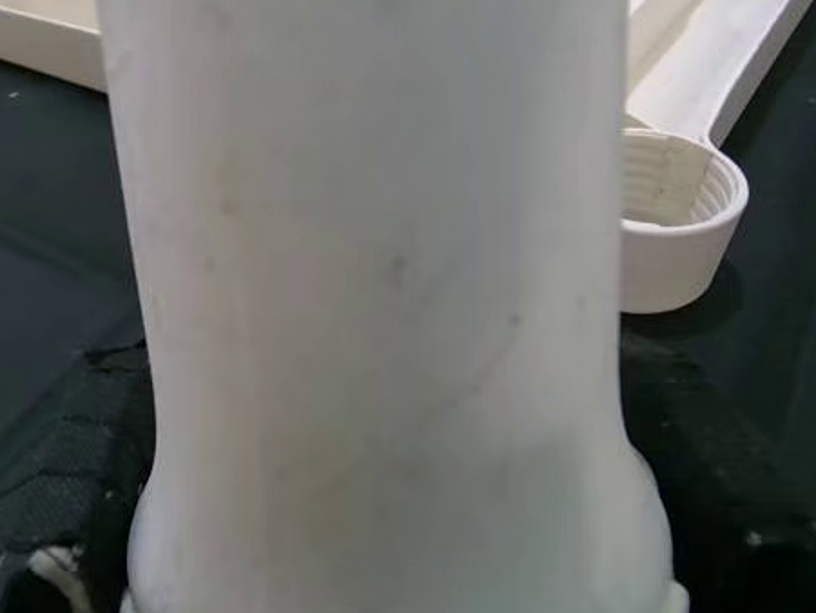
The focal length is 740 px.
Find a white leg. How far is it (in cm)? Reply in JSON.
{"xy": [403, 512], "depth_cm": 5.5}
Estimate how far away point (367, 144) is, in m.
0.06
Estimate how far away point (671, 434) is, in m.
0.07
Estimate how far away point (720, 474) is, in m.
0.06
